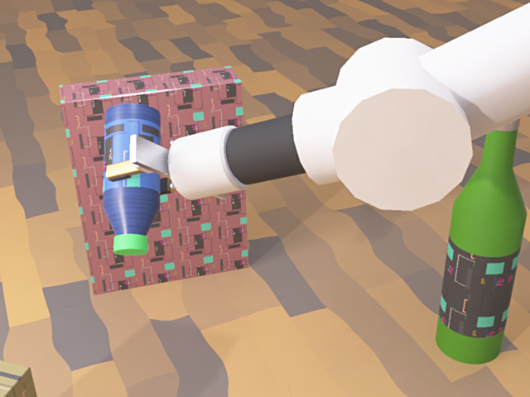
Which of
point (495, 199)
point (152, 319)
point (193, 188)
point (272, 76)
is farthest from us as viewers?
point (272, 76)

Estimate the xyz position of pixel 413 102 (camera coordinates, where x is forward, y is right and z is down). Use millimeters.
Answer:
(490, 99, -65)

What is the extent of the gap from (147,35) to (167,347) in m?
1.210

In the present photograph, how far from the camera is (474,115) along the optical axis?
0.517 meters

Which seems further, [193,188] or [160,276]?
[160,276]

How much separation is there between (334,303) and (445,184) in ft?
1.467

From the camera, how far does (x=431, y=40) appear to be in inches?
72.12

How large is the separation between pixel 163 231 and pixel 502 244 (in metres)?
0.420

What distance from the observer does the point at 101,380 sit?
82.8 centimetres

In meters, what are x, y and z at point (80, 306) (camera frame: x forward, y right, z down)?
(0.943, -0.237, 0.139)

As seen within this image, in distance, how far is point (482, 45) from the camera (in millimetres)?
515

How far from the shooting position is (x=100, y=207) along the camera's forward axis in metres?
0.902

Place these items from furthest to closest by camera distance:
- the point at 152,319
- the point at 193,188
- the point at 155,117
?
the point at 152,319 > the point at 155,117 > the point at 193,188

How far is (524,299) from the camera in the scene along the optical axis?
940 millimetres

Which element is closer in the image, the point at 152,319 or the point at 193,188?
the point at 193,188

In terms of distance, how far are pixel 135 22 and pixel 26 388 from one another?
1530mm

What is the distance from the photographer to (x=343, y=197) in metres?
1.171

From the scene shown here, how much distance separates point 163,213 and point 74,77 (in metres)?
0.833

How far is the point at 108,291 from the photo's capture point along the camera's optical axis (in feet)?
3.169

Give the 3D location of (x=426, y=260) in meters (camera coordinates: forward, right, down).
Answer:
(1.019, 0.225, 0.086)

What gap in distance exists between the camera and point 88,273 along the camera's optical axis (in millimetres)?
1005

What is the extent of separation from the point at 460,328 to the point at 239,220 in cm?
31.4
